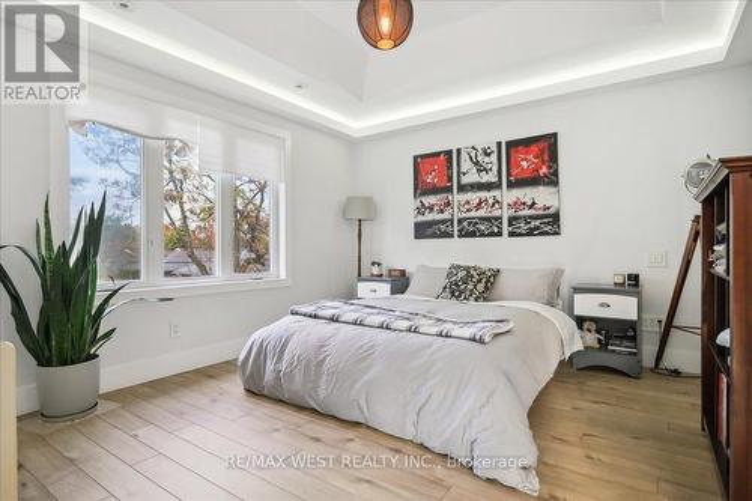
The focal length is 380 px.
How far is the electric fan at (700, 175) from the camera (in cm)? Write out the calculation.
Edges: (710, 154), (685, 188)
Physical span ≈ 29.9 cm
Span in pixels = √((710 - 685)² + (188 - 154)²) = 42 px
Distance = focal length · physical span / span in pixels = 380 · 29.9 / 42 = 270.5 cm
